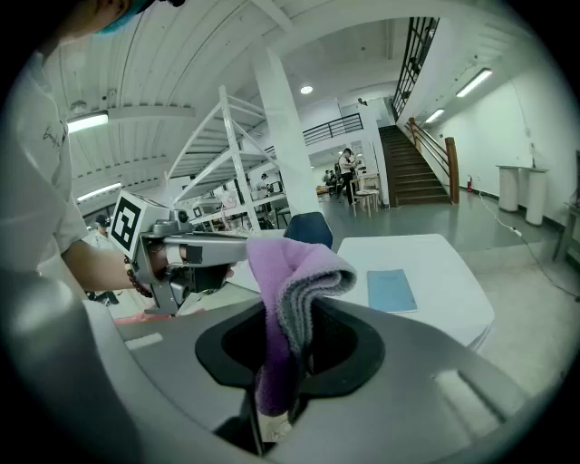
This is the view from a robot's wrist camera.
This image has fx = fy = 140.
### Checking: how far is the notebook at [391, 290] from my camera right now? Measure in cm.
39.6 cm

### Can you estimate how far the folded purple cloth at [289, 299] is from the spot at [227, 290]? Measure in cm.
200.6 cm

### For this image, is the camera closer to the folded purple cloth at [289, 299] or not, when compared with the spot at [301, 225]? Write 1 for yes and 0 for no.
1

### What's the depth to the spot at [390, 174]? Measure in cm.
223.2 cm

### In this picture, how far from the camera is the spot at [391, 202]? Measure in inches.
93.0 in

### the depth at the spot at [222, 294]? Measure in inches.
63.6 in

